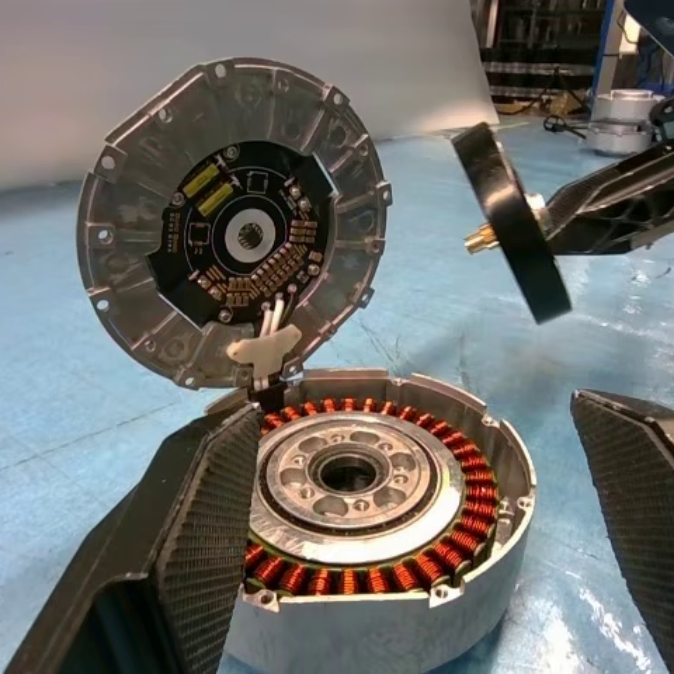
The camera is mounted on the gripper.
[request] Looking at this photo, what's the depth of the lid located at (233, 202)?
[reply] 0.147 m
[request] Give me the width of the lid located at (233, 202), please.
[reply] 0.087 m
